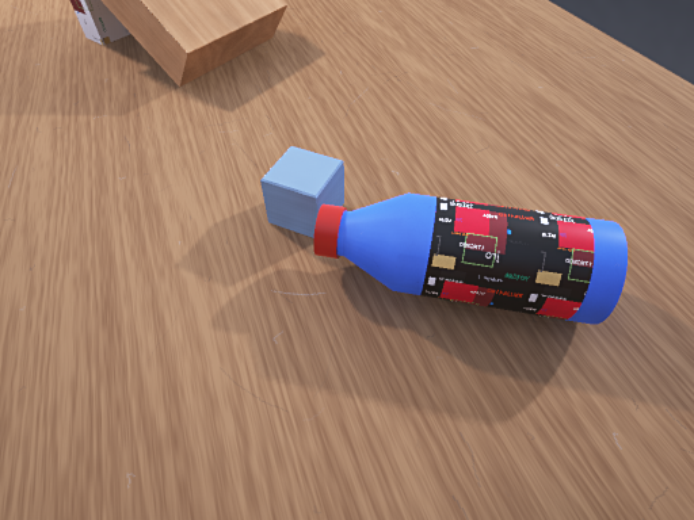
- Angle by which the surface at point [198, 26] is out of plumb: 55 degrees
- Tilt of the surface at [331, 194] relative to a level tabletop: 90 degrees
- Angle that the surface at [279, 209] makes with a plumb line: 0 degrees
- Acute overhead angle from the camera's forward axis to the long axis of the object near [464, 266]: 78 degrees
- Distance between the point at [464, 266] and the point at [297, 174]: 11.7 cm
